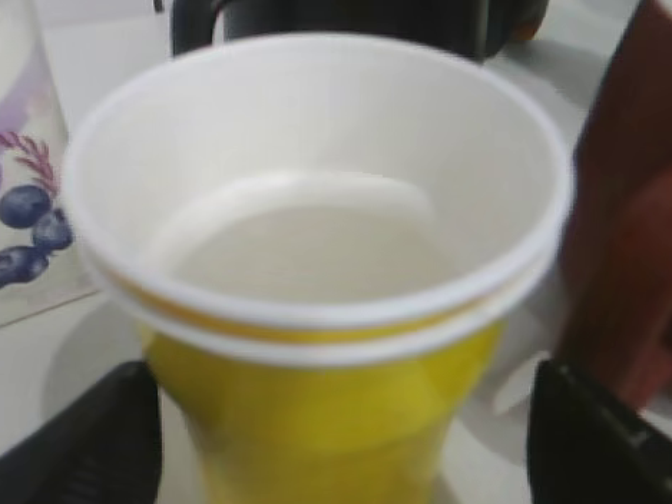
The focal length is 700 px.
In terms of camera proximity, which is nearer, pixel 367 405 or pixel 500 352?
pixel 367 405

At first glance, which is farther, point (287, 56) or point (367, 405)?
point (287, 56)

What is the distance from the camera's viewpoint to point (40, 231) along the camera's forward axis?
0.173 metres

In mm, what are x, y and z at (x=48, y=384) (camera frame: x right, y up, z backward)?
(-69, -32, -171)

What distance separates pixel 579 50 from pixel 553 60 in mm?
17

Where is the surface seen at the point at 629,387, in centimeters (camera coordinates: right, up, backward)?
(5.4, -2.5, -13.3)

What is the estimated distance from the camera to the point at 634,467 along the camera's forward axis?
8.6cm

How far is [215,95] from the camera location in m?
0.119

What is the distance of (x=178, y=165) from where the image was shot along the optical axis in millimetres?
117

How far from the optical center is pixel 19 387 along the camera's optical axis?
17.1 cm

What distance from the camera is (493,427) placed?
6.43 inches

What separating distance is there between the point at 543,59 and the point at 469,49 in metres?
0.113

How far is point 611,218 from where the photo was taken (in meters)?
0.158

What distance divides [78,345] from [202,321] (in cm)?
11.2

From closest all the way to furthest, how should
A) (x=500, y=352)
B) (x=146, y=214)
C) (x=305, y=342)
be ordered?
(x=305, y=342), (x=146, y=214), (x=500, y=352)

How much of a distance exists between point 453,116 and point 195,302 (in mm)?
60

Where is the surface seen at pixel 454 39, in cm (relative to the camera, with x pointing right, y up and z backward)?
(3.5, 6.2, -20.5)

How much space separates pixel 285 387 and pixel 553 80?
0.249 meters

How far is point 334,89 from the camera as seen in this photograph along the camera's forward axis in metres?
0.125

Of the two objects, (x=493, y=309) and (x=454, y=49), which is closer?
(x=493, y=309)

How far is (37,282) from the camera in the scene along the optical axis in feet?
0.594

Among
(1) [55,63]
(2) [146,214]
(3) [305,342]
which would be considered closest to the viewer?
(3) [305,342]

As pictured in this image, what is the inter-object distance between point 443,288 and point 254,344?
2.3cm
